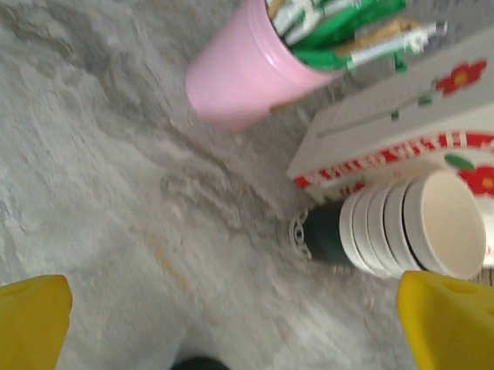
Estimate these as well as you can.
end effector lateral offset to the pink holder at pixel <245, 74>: 1.2cm right
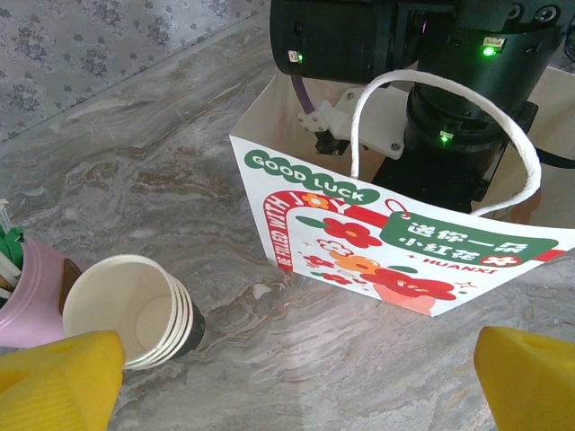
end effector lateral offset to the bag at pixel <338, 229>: 3.4cm right
